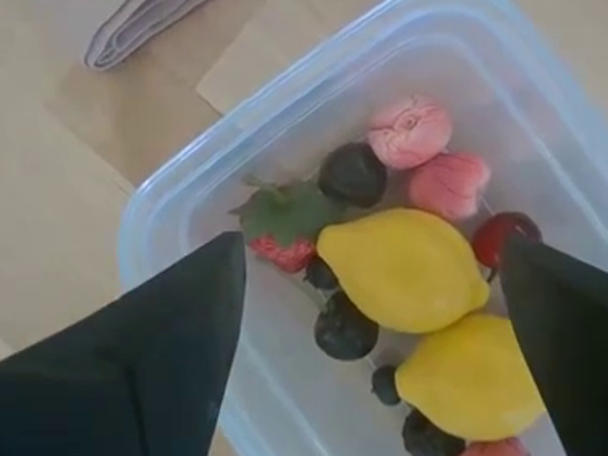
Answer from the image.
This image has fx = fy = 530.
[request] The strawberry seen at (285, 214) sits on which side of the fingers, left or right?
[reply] Left, I think.
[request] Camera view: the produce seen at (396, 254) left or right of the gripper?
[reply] Easy: right.
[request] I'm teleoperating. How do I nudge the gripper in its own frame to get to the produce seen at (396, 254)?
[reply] Measured from the fingertips in the tool frame, the produce seen at (396, 254) lies 11 mm to the right, 24 mm down and 54 mm forward.
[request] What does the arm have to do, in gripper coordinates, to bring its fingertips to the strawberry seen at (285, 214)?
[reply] You'd move 26 mm to the left, 21 mm down and 80 mm forward.
